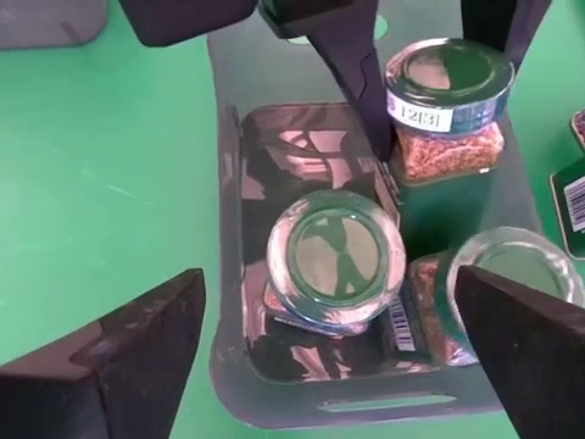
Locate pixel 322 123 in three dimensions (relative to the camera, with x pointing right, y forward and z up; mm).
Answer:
(20, 269, 65)

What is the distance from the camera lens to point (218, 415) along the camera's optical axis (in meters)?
0.21

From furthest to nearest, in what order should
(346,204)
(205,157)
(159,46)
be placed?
(205,157) > (346,204) > (159,46)

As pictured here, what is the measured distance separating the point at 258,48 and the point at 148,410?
0.20 m

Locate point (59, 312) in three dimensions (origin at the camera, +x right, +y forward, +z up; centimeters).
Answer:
(-13.5, 22.5, -5.4)

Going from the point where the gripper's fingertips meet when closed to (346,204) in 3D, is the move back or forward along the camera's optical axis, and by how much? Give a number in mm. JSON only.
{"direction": "forward", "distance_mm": 24}

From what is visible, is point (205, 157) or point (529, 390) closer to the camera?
point (529, 390)

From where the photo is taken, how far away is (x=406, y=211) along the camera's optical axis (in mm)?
170

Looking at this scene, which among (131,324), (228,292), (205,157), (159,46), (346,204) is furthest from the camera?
(205,157)

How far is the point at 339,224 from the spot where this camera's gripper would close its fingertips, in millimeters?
28

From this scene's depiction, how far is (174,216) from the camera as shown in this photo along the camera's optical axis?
24.6 centimetres

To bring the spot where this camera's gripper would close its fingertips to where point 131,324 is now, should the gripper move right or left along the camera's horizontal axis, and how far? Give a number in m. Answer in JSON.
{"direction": "left", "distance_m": 0.038}

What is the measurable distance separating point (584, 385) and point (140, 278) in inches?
8.62

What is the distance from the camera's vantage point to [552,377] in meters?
0.07

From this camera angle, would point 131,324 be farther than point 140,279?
No

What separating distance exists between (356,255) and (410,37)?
0.500 feet

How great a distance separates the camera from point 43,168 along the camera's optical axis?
0.25 m

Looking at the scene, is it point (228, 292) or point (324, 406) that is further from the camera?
point (228, 292)

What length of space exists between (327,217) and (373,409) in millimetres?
74

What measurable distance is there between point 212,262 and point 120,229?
62 millimetres

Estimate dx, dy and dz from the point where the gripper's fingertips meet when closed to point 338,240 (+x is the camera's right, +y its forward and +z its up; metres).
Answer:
(0.005, 0.020, 0.012)

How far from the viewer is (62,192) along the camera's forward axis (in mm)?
248

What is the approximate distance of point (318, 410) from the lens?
144mm

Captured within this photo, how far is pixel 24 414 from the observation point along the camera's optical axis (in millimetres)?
41

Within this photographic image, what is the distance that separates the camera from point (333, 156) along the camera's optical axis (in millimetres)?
263

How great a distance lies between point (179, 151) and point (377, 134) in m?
0.15

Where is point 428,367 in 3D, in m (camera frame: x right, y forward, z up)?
(0.053, 0.155, -0.058)
